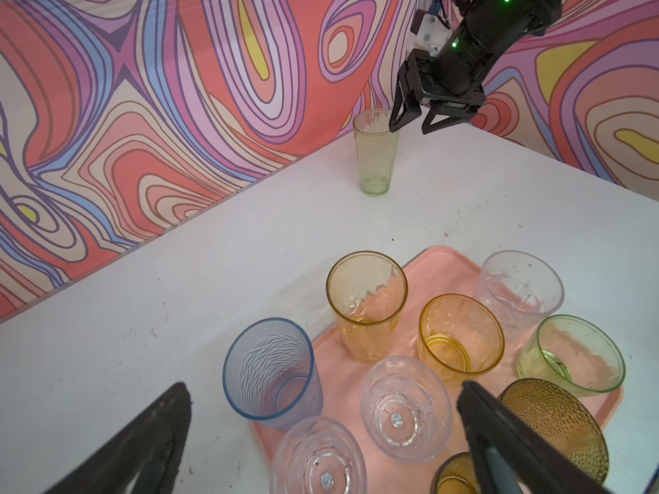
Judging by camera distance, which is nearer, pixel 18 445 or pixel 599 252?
pixel 18 445

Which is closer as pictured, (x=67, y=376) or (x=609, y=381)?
(x=609, y=381)

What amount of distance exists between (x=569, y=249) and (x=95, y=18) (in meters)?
0.79

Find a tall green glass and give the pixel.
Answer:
(374, 158)

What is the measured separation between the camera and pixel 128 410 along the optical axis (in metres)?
0.37

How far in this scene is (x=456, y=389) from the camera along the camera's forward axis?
1.113 feet

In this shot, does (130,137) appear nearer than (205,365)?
No

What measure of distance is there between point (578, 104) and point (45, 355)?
41.03 inches

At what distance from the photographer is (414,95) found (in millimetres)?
363

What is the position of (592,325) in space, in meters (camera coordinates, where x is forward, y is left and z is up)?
(0.297, -0.275, -0.077)

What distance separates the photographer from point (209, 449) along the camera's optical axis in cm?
33.6

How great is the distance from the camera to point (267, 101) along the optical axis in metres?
0.60

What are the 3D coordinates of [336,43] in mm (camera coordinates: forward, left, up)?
(629, -15, 439)

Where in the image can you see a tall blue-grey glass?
(271, 372)

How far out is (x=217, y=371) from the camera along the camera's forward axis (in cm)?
39.0

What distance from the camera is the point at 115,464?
0.205ft

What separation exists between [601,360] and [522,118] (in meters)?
0.55

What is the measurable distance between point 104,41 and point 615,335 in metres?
0.82

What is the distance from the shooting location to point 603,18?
0.47 m
